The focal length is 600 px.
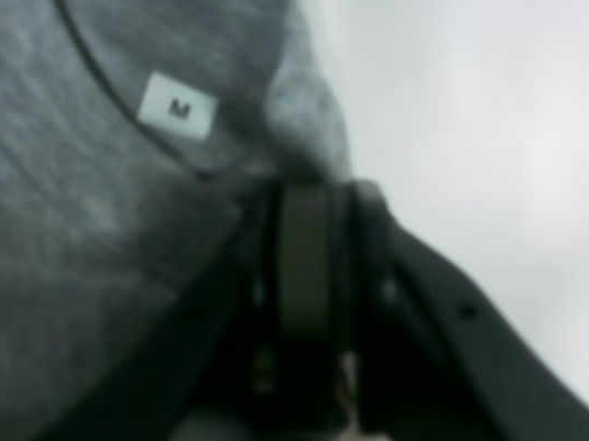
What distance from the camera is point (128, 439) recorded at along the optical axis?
0.063 meters

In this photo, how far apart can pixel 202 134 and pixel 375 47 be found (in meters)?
0.039

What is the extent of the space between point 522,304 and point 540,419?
79 millimetres

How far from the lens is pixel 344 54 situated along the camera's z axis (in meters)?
0.123

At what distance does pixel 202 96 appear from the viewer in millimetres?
124

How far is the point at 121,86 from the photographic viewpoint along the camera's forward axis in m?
0.124

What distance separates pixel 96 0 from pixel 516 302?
10.9 centimetres

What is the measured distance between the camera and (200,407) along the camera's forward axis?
75mm

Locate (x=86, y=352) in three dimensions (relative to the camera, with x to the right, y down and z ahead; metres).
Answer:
(-0.043, 0.028, 0.128)

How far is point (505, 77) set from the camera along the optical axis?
0.126 meters

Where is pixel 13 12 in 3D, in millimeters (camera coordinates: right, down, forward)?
(-52, -39, 119)

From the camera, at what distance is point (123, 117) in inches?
4.89

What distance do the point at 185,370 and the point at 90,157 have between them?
64 mm

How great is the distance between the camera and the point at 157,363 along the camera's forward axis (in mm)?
76

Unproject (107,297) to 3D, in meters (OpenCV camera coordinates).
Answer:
(-0.039, 0.016, 0.128)

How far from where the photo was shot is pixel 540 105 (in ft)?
0.418

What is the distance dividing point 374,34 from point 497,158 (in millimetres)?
37

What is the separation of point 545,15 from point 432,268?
6.7 cm
